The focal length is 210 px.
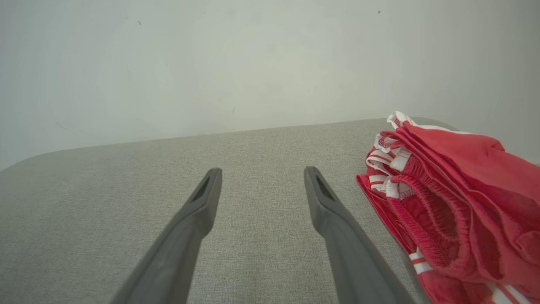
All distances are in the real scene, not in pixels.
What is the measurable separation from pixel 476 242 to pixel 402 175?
7.6 cm

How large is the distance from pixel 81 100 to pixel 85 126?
9.0 centimetres

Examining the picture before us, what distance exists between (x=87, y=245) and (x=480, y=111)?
0.908m

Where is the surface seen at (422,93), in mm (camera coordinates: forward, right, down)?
(548, 414, -201)

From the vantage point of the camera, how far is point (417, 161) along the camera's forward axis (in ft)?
0.568

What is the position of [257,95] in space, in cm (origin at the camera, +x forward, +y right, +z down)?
(57.7, -3.6, -20.3)

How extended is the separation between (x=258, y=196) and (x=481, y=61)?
0.675 metres

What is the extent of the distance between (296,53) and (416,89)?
1.104ft

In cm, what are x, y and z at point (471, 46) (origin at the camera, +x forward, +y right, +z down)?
(48.0, 49.9, -30.0)

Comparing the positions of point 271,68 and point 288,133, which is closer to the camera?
point 288,133

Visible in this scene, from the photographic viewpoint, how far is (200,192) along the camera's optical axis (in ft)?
0.295

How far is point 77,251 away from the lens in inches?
8.66

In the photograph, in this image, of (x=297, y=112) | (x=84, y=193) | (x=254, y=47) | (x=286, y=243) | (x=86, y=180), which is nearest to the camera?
(x=286, y=243)

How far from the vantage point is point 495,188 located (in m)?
0.125

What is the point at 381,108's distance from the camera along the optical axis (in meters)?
0.576

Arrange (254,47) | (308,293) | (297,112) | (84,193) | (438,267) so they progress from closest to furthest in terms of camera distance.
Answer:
(438,267) < (308,293) < (84,193) < (254,47) < (297,112)

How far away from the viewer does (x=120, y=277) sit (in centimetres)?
19.4

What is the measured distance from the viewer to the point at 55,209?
0.280 metres

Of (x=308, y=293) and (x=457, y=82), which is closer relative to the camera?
(x=308, y=293)

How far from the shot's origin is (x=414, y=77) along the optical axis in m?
0.528

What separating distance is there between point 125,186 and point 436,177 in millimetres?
377

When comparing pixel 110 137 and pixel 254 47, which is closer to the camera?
pixel 254 47

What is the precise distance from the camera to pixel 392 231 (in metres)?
0.199
